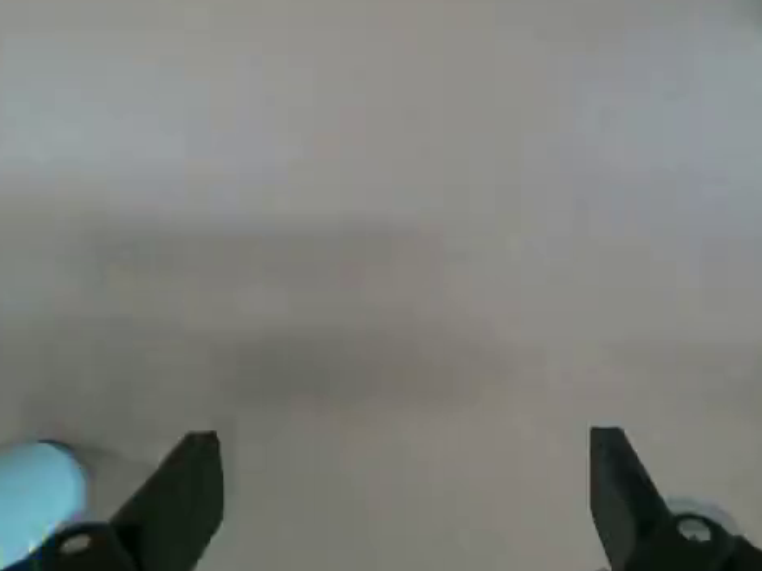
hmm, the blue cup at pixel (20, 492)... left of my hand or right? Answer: Left.
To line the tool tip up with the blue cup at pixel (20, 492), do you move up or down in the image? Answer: Down.
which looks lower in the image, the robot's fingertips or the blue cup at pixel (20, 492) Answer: The blue cup at pixel (20, 492).
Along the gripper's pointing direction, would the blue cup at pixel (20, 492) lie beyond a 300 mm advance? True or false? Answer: False.
